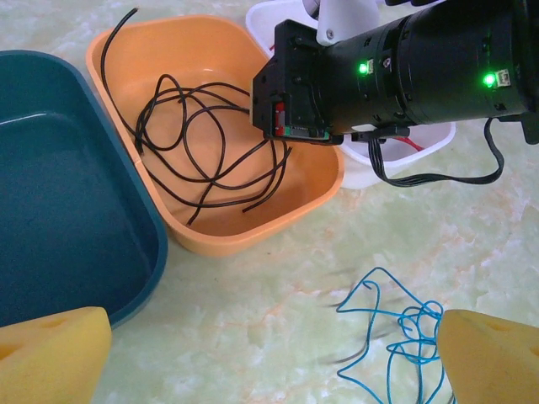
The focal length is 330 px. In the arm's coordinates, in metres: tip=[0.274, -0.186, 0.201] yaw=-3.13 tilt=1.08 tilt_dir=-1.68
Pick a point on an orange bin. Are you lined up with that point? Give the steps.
Orange bin: pixel (200, 50)
Where the gripper would land, going straight down: (218, 365)
Gap right in the image ≈ -0.054 m
Gap up in the image ≈ 0.309 m
Image right, in the arm's axes = (cos(yaw), sin(yaw)) = (cos(-3.13), sin(-3.13)) = (-1.000, -0.012)
Image up, in the arm's axes = (-sin(yaw), cos(yaw)) = (0.012, -1.000)
Move = gap right × image right + gap up × image up = -0.054 × (-1.000, -0.012) + 0.309 × (0.012, -1.000) = (0.058, -0.308) m
New position = tip + move = (0.274, -0.186) + (0.058, -0.308) = (0.332, -0.494) m
Length of the move = √(0.058² + (-0.308)²) = 0.313 m
Lined up (within 0.02 m)? 0.313 ≥ 0.02, so no
